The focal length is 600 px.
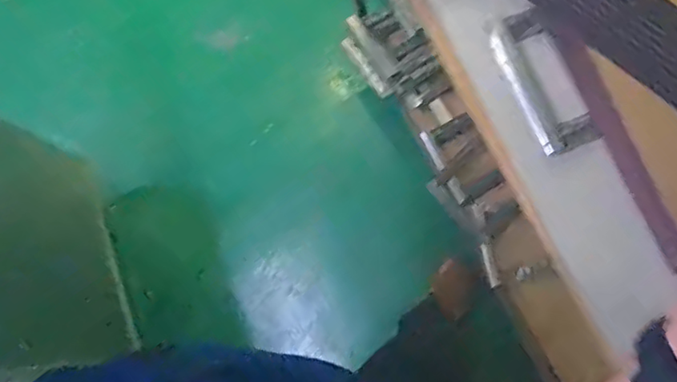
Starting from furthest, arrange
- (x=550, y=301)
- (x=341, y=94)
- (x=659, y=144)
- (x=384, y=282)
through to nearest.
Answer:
(x=341, y=94) > (x=384, y=282) > (x=550, y=301) > (x=659, y=144)

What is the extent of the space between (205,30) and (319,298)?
2.593 feet

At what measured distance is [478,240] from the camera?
4.243ft

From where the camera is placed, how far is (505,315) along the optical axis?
1.25 metres

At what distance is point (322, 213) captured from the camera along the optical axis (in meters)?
1.55

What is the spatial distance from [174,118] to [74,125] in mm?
247

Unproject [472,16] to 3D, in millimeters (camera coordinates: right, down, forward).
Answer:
(159, -209, 687)

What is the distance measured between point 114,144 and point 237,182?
34.5 centimetres

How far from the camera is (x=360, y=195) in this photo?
1.51m

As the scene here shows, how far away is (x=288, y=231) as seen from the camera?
156.6 cm

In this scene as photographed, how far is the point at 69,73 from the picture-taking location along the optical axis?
5.518ft

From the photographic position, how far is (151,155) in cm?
169.3

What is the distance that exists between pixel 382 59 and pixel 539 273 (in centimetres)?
57.5

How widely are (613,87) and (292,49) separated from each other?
104.3 cm

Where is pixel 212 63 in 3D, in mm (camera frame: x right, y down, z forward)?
(-336, -350, 1693)

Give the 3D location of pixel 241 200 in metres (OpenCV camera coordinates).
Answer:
(-0.241, 0.019, 1.626)

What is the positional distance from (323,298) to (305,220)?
0.21 meters

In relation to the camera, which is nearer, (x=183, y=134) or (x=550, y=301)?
(x=550, y=301)

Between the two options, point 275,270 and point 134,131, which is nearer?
point 275,270

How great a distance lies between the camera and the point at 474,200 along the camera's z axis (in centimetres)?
130.7

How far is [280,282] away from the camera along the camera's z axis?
149.8 centimetres

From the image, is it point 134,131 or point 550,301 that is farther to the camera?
point 134,131

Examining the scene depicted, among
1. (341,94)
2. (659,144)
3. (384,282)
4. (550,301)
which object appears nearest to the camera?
(659,144)
